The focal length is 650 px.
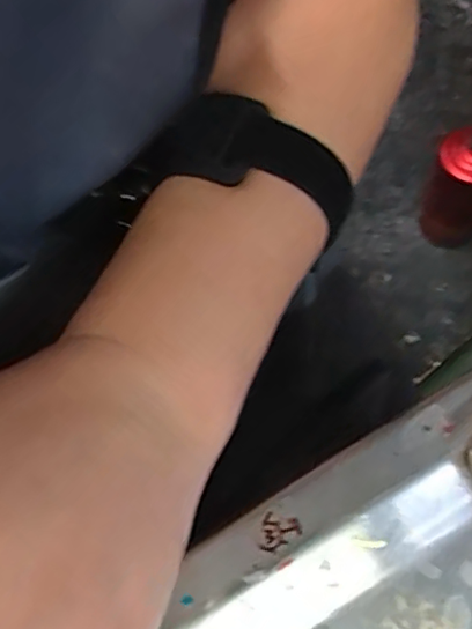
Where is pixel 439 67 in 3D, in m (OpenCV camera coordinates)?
(0.314, -0.383, 0.954)

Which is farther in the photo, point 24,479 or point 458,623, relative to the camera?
point 458,623

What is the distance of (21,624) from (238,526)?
0.338 ft

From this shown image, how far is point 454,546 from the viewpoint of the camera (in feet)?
0.707

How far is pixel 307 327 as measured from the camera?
343 millimetres

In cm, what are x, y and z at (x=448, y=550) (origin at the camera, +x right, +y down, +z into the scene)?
(6.9, 7.6, 21.5)

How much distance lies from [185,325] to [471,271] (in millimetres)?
718

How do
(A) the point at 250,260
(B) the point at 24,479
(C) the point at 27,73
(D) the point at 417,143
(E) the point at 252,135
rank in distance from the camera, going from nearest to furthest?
(B) the point at 24,479 → (C) the point at 27,73 → (A) the point at 250,260 → (E) the point at 252,135 → (D) the point at 417,143

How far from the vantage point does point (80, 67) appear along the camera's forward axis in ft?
0.590

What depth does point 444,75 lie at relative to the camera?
3.134 ft

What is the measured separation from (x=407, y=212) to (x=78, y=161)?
71.9 cm

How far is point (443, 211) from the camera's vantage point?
2.800 ft

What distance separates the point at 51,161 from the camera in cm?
20.0

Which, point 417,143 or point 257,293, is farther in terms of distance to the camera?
point 417,143

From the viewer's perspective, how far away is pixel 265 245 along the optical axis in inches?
8.09

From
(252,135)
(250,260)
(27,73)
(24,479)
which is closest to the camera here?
(24,479)

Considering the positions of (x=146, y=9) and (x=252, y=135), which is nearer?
(x=146, y=9)

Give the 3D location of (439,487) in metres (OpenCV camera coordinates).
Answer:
(0.068, 0.057, 0.219)

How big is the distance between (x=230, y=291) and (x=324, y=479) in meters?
0.071

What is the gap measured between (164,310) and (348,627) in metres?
0.113

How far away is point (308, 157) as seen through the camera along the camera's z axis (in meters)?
0.224

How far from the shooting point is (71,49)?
174 mm

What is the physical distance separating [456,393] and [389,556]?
0.189ft
